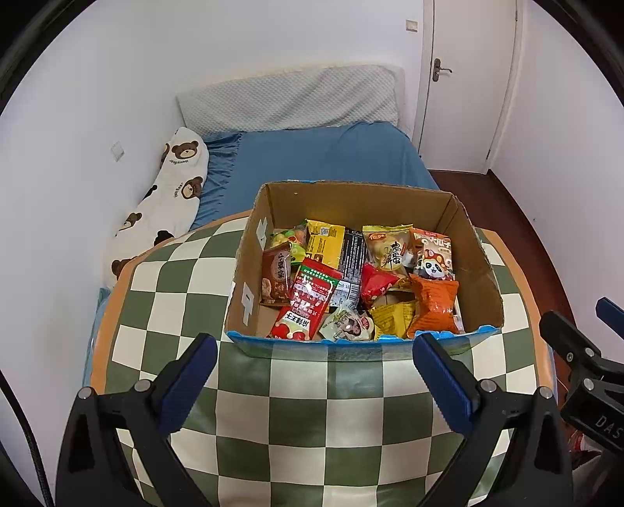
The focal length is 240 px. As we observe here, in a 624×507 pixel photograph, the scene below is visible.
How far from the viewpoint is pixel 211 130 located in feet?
4.68

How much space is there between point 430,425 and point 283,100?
1714 millimetres

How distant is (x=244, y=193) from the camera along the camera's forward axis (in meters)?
1.01

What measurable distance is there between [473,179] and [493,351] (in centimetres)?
204.6

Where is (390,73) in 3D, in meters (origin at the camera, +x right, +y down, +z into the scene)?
(0.484, -1.209, 1.103)

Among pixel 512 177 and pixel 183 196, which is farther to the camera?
pixel 512 177

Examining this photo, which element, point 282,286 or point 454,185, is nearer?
point 282,286

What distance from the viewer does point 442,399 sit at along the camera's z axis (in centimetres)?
8.6

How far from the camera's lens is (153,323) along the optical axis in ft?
1.06

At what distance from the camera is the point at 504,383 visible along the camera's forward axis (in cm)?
26.5

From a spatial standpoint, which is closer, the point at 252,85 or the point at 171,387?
the point at 171,387

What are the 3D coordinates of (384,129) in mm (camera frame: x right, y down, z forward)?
(447, -864, 1305)

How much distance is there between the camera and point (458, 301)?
326 millimetres

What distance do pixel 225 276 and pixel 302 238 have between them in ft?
0.43

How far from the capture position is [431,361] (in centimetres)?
10.1

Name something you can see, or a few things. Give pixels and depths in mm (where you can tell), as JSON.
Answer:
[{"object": "blue sheet", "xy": [332, 156], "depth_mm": 1147}, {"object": "panda packet", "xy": [433, 254], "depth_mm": 325}, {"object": "green-and-cream checkered table", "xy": [273, 410], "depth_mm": 267}, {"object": "bear-print bolster", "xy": [172, 183], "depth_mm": 933}, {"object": "white door", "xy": [468, 78]}, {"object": "orange packet", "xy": [435, 308], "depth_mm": 259}]

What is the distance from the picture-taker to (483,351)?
0.30 m

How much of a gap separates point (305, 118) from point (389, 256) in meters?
1.44
